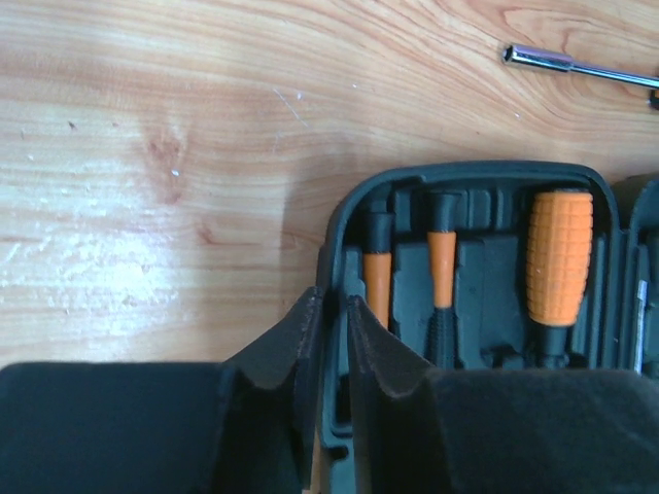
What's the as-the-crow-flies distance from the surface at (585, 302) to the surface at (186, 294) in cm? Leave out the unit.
18.5
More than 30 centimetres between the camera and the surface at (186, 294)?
No.
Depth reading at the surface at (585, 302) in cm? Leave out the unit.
19.5
